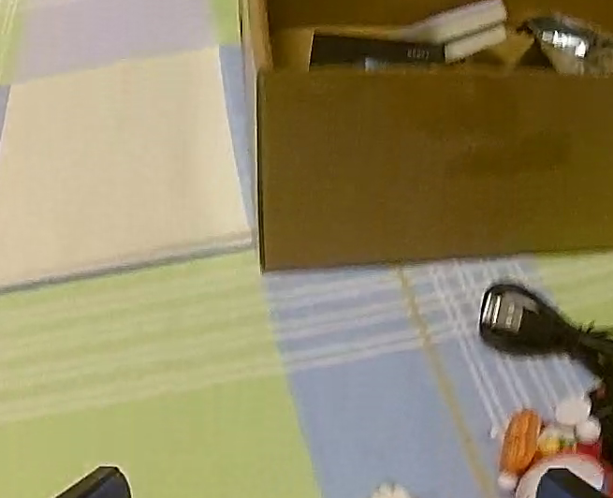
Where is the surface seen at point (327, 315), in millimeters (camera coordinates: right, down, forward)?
(10, 32, 339)

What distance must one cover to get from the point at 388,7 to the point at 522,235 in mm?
212

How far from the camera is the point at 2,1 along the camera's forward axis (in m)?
0.50

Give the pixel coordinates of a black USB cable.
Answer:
(580, 346)

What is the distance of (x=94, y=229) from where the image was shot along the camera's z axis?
0.37 metres

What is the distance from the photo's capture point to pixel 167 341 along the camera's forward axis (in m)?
0.33

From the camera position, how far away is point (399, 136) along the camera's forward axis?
282 millimetres

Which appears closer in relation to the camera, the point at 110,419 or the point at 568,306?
the point at 110,419

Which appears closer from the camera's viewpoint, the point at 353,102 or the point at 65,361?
the point at 353,102

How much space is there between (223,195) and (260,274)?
5.8 cm

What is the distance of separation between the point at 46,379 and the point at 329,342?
0.14 m

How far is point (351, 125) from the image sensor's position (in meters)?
0.28

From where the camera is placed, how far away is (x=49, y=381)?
30.9cm

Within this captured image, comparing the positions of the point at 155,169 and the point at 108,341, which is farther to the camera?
the point at 155,169

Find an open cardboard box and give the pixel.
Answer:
[543,173]

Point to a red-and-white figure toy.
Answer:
(529, 463)

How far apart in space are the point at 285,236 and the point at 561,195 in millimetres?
136

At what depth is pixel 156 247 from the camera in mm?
360

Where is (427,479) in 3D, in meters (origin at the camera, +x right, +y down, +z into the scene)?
(0.052, 0.099, 0.287)

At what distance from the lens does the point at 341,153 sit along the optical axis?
288 mm
